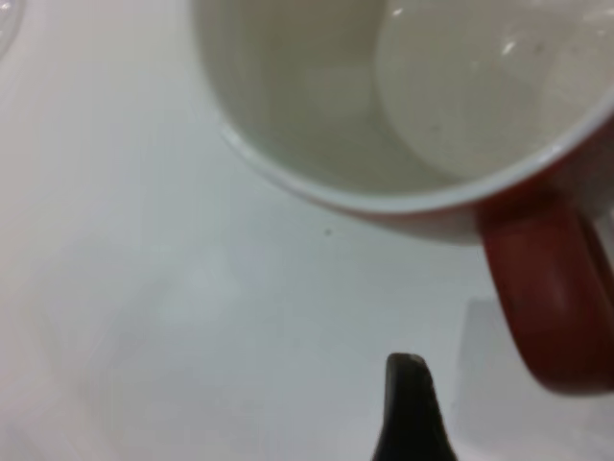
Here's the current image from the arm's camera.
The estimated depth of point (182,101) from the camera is 19.1 cm.
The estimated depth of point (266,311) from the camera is 18.0 cm.
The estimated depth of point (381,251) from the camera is 15.9 cm.
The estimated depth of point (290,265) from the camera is 17.4 cm.
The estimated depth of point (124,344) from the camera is 21.2 cm.
